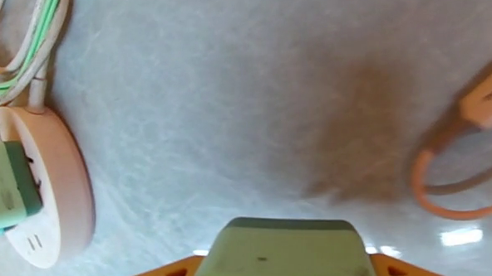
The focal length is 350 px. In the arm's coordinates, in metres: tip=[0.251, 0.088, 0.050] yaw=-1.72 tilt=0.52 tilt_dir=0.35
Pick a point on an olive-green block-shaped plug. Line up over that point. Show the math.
Olive-green block-shaped plug: at (287, 267)
Spot straight below the gripper: (321, 208)
Gap right in the picture ≈ 0.004 m
Gap up in the picture ≈ 0.012 m, ignoring height (the point only appears below the landing spot because of the viewpoint)
Picture right, in the arm's axes = (cos(yaw), sin(yaw)) = (cos(-1.72), sin(-1.72)) = (-0.149, -0.989)
Picture up, in the arm's axes = (-sin(yaw), cos(yaw)) = (0.989, -0.149)
Move = gap right · picture right + gap up · picture up = 0.004 · (-0.149, -0.989) + 0.012 · (0.989, -0.149) = (0.011, -0.006) m
New position = tip + move = (0.251, 0.088) + (0.011, -0.006) = (0.262, 0.082) m
Distance to move = √(0.011² + (-0.006)²) = 0.013 m
Lined up already (within 0.02 m)? 0.013 < 0.02, so yes
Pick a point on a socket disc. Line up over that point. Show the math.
Socket disc: at (66, 172)
Spot straight below the gripper: (321, 208)
Gap right in the picture ≈ -0.128 m
Gap up in the picture ≈ 0.004 m
Picture right, in the arm's axes = (cos(yaw), sin(yaw)) = (cos(-1.72), sin(-1.72)) = (-0.149, -0.989)
Picture up, in the arm's axes = (-sin(yaw), cos(yaw)) = (0.989, -0.149)
Move = gap right · picture right + gap up · picture up = -0.128 · (-0.149, -0.989) + 0.004 · (0.989, -0.149) = (0.023, 0.126) m
New position = tip + move = (0.251, 0.088) + (0.023, 0.126) = (0.274, 0.214) m
Distance to move = √(0.023² + 0.126²) = 0.128 m
Lined up already (within 0.02 m)? 0.128 ≥ 0.02, so no
